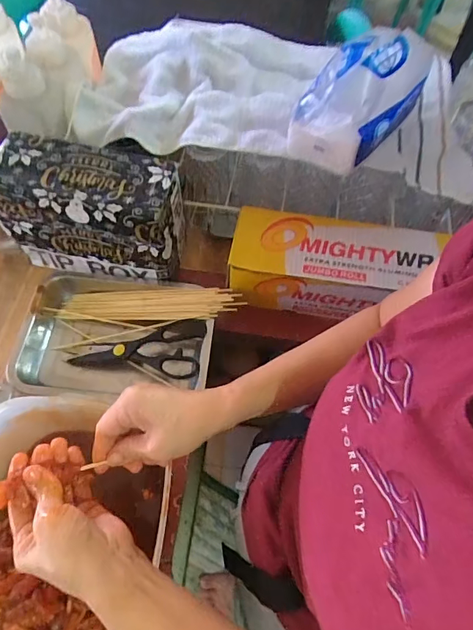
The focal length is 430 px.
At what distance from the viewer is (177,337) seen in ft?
1.957

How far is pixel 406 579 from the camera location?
221mm

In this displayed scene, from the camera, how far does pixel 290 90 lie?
0.664m

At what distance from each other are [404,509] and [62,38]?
2.531 feet

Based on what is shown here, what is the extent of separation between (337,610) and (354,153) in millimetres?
459

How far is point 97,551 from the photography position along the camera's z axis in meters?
0.322

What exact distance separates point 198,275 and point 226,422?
0.340 metres

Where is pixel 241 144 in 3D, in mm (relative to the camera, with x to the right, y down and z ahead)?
(7, -233, 580)

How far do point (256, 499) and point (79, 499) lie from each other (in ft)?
0.557

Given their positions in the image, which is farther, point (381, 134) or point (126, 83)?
point (126, 83)

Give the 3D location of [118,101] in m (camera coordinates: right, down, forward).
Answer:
(-0.188, -0.341, 0.679)

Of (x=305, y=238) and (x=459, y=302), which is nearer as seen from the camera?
(x=459, y=302)

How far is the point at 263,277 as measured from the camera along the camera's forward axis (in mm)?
580

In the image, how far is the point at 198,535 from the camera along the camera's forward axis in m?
1.193

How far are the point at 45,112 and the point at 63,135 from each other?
42 millimetres

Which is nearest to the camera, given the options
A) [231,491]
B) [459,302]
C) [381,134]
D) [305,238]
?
[459,302]

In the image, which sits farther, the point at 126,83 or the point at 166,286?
the point at 126,83

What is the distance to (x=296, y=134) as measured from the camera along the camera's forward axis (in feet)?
1.780

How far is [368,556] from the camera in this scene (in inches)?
9.66

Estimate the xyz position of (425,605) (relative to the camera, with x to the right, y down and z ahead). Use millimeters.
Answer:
(93, 143, 209)

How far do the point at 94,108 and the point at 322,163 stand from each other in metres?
0.359

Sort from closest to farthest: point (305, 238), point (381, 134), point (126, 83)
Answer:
point (381, 134), point (305, 238), point (126, 83)

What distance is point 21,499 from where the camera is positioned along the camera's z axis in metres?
0.355
